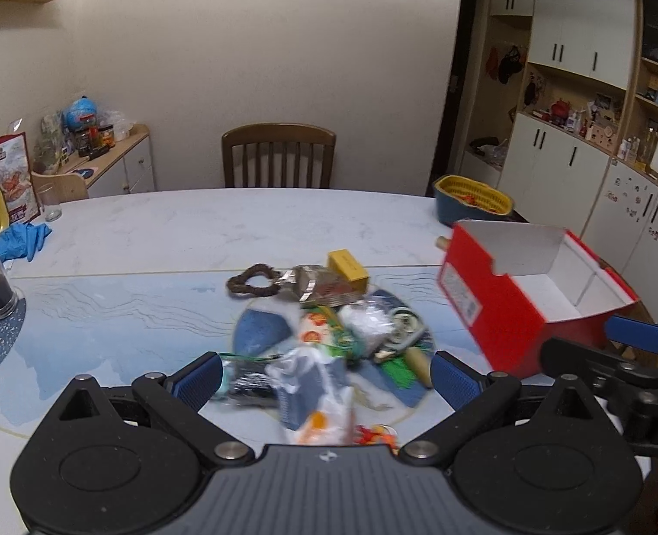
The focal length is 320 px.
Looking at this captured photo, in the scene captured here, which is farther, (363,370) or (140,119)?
(140,119)

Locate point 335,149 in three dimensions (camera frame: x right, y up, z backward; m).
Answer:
(0.031, 0.521, -1.364)

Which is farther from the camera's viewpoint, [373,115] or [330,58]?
[373,115]

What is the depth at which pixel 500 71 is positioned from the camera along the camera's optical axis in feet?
8.100

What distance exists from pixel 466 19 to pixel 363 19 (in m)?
2.273

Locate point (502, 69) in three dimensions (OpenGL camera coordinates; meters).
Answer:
(1.722, 1.987, -2.451)

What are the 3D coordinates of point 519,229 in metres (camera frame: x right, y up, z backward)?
(0.319, 0.066, -0.475)

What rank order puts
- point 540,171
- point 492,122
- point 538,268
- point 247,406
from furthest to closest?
1. point 492,122
2. point 540,171
3. point 538,268
4. point 247,406

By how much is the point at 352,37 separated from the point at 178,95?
2.435ft

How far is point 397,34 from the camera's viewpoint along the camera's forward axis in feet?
3.578

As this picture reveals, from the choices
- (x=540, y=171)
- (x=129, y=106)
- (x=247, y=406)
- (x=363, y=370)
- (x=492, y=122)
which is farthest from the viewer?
(x=492, y=122)

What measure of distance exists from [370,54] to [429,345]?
1.238 meters

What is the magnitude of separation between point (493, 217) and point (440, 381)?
54.9 centimetres

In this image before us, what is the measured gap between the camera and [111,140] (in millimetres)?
916

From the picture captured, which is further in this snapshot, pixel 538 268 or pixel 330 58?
pixel 330 58

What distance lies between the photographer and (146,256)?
0.480m

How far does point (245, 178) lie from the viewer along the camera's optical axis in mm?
1277

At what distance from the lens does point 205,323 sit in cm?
38.3

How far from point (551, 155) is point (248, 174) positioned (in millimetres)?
2124

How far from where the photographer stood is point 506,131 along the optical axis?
280.1cm

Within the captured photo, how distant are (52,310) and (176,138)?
3.438 ft

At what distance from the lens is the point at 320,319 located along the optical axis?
13.95 inches

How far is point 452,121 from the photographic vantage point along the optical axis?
2.960m
